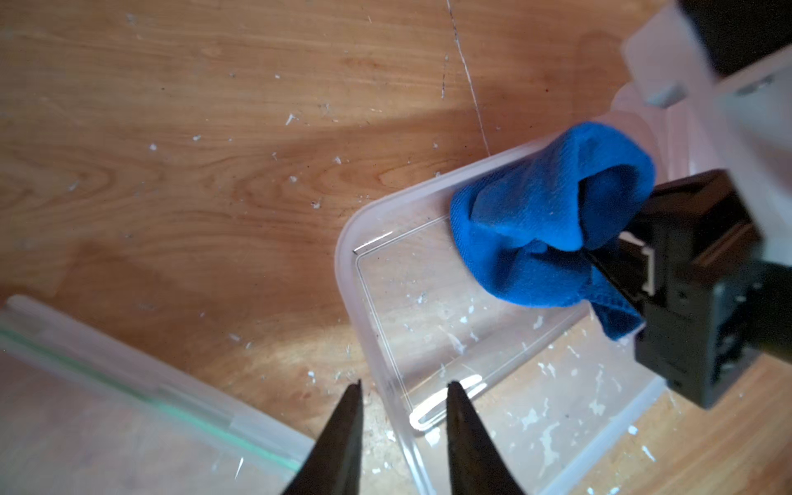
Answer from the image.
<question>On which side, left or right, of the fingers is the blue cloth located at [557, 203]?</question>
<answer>right</answer>
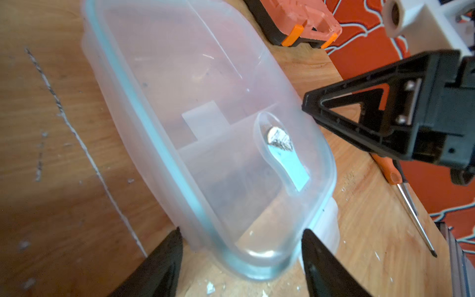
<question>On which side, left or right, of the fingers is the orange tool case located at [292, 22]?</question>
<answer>right</answer>
